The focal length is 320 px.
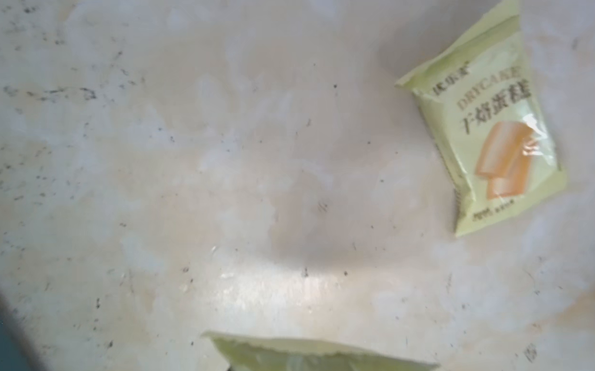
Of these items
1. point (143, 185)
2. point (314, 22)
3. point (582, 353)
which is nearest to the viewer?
point (314, 22)

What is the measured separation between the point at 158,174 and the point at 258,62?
0.066 meters

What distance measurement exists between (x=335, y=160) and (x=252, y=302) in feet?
0.270

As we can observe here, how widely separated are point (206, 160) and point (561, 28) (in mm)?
163

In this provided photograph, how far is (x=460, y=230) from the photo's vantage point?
0.151 m

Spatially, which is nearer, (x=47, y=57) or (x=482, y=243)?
(x=47, y=57)

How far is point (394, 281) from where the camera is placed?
0.167 m

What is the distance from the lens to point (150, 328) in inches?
6.89

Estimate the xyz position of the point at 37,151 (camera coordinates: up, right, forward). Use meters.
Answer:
(0.014, -0.115, 0.148)

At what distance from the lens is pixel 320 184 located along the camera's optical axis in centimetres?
15.2

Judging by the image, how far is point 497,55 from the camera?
123 millimetres

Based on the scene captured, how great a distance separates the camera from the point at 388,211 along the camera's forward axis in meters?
0.156

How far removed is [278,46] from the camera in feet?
0.443

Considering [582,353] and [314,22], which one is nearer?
[314,22]

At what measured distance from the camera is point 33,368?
0.181 m

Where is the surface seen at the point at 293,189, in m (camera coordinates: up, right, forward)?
(-0.002, -0.002, 0.153)

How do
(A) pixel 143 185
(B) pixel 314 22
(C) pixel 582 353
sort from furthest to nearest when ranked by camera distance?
(C) pixel 582 353
(A) pixel 143 185
(B) pixel 314 22

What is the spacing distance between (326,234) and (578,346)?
0.534 ft

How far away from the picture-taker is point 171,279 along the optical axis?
167mm

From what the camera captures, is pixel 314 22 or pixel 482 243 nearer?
pixel 314 22

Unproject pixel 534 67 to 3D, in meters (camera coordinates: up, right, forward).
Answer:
(0.048, 0.104, 0.137)

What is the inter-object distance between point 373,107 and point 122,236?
132mm

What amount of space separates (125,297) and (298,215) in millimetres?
98
